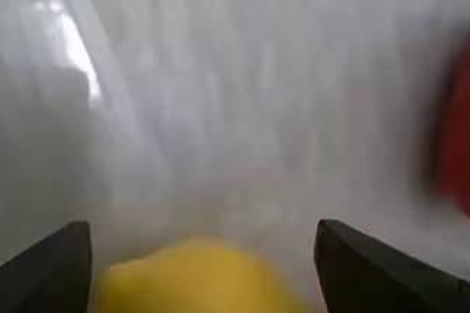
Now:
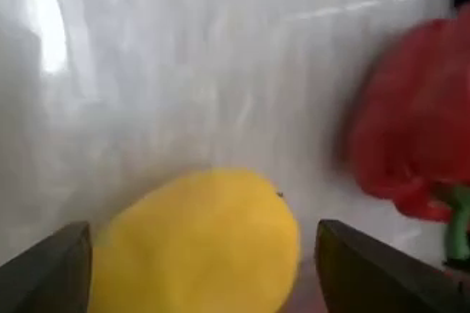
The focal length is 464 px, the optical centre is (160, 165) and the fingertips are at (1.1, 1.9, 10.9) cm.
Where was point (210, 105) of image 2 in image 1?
[272, 153]
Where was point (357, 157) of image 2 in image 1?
[458, 178]
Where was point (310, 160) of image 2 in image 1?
[399, 188]
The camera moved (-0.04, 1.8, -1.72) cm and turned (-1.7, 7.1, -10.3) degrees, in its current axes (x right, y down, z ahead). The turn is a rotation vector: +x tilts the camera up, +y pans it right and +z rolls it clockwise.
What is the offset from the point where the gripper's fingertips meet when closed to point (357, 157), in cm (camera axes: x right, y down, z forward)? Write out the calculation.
Match in image 1: (458, 178)
Lens distortion: small
Corrected for the turn = (458, 178) rotated by (1.7, -7.1, 10.3) degrees = (377, 208)
Parallax in y = 208 − 157 = 51 px
Pixels from centre = 208 − 165 = 43 px
Depth = (focal length × move down − pixels from centre × move ahead) / parallax = (464 × 1.8 − 43 × (-1.72)) / 51 = (835.2 − (-73.96)) / 51 = 909.16 / 51 = 17.8 cm
Right of the camera = (x − centre x) × depth / focal length = (357 − 160) × 17.8 / 464 = 7.6 cm
Down from the camera = (y − centre y) × depth / focal length = (157 − 165) × 17.8 / 464 = -0.3 cm
From the fingertips = (right, down, depth) − fingertips = (7.6, -0.3, 17.8) − (1.1, 1.9, 10.9) = (6.5, -2.2, 6.9) cm
Between the fingers? no
